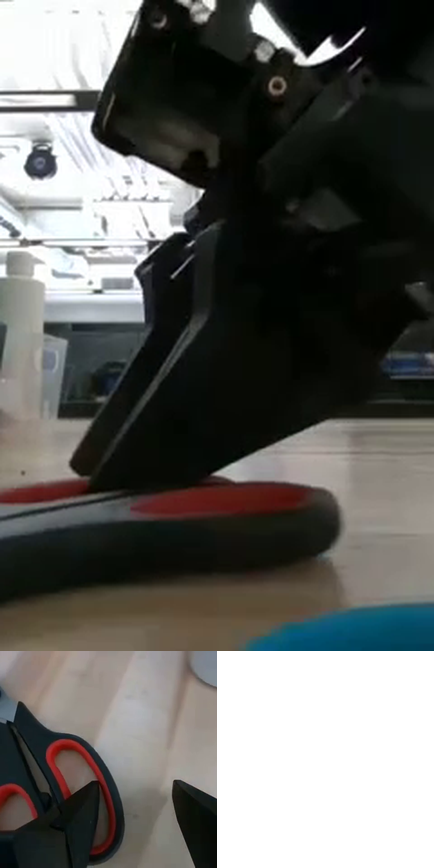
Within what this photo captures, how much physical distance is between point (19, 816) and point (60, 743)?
44 millimetres

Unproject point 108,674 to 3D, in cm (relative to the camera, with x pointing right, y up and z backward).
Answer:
(0.0, 5.8, -13.4)

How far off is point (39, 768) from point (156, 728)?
0.239 ft

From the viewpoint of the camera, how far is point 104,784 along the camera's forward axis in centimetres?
10.4

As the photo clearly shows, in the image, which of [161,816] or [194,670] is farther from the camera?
[194,670]

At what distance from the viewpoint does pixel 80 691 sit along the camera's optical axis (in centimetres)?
12.8

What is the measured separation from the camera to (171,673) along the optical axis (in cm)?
13.4

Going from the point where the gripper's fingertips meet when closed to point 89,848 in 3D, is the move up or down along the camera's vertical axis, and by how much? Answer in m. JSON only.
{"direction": "down", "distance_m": 0.020}

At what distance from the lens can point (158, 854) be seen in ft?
0.325

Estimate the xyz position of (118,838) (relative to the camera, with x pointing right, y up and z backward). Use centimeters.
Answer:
(0.5, -3.9, -9.7)

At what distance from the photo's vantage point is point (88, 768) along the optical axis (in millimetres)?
112

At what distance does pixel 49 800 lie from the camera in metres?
0.104

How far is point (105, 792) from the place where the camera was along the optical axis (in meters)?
0.103

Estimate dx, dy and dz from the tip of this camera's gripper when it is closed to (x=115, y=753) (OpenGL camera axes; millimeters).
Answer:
(-14, 21, -7)

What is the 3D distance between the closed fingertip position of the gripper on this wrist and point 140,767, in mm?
13

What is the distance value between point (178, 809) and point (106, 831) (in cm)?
4.0

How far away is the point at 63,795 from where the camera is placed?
0.104 meters

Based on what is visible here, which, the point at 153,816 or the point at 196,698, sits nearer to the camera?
the point at 153,816

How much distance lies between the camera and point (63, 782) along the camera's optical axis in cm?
10.7

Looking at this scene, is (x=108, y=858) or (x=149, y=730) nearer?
(x=108, y=858)

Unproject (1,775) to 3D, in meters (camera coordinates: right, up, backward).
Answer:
(-0.056, -0.008, -0.106)

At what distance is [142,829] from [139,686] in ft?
0.297

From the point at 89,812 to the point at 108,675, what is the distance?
95mm

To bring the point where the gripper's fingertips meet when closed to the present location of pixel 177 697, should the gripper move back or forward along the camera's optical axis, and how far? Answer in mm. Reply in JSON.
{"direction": "forward", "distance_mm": 20}

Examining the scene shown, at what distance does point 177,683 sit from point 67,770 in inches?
3.72
